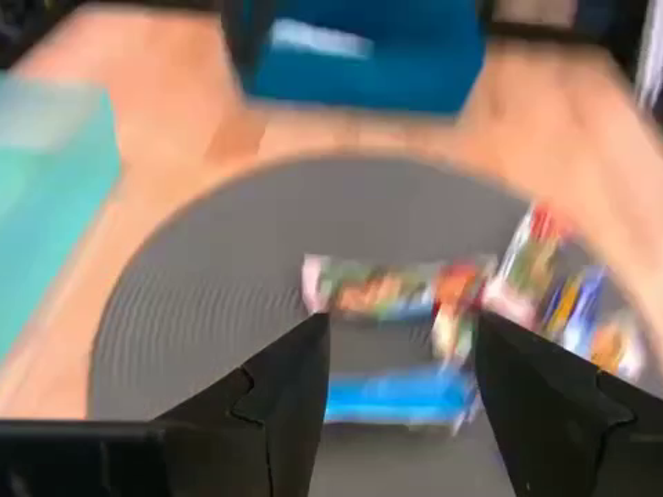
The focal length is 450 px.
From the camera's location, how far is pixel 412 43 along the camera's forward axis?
58.0 centimetres

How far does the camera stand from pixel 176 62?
530 millimetres

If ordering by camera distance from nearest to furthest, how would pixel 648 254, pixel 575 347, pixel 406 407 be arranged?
pixel 406 407 → pixel 575 347 → pixel 648 254

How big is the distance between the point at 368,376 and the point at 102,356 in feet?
0.536

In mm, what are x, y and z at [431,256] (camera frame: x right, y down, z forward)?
(78, 6, 344)

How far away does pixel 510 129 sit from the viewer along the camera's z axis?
0.477 m

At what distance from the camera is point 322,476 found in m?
0.235

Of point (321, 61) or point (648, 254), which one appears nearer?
point (648, 254)

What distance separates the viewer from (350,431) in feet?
0.827

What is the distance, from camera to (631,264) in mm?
351

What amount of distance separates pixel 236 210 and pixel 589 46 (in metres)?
0.575

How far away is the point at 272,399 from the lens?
0.209ft

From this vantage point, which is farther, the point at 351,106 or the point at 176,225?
the point at 351,106

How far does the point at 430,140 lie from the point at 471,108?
89 millimetres

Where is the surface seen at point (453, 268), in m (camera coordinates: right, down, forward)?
(0.085, 0.014, 0.309)

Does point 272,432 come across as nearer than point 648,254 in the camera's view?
Yes

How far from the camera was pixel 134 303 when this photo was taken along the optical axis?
0.996ft

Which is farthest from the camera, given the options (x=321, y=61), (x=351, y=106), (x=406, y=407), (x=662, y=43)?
(x=662, y=43)

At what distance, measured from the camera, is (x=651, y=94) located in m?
0.534

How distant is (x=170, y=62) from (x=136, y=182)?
0.217 meters

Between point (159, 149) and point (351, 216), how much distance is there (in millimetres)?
193

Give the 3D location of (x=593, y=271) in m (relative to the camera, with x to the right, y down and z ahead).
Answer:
(0.204, 0.018, 0.339)

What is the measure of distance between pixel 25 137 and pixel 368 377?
1.196ft
